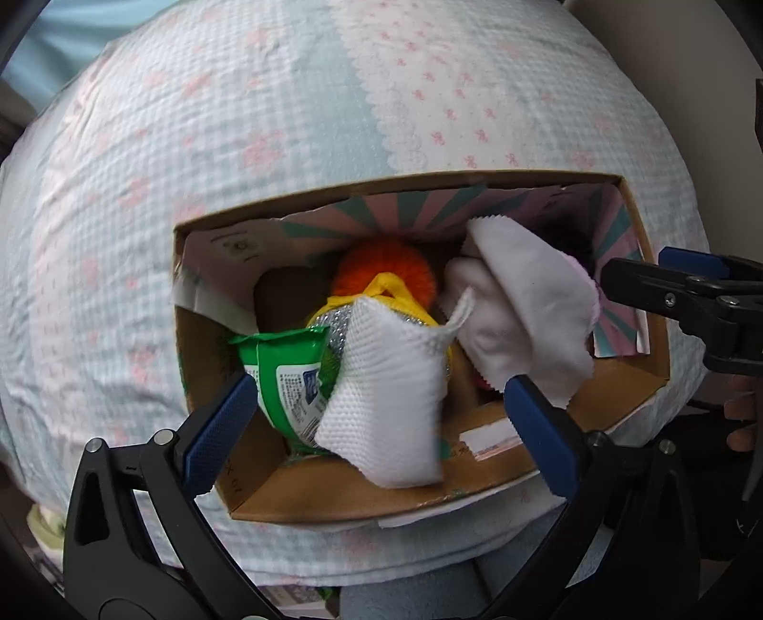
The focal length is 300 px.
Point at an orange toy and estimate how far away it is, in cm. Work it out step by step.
Location: (380, 254)
Edges: (340, 263), (434, 277)
Size in pixels = sqrt((434 - 340)^2 + (277 - 263)^2) = 95 px
Physical size ≈ 6.2 cm
Distance from the camera = focal length * physical size / size in pixels = 300 * 6.2 / 95 = 19.6 cm
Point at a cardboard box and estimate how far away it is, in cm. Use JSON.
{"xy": [261, 485], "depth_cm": 14.6}
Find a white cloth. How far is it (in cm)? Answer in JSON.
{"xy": [380, 422], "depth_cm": 13.4}
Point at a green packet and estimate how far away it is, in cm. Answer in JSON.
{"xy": [292, 366], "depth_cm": 14.8}
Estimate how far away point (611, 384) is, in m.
0.162
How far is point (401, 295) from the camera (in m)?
0.177
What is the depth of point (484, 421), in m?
0.178
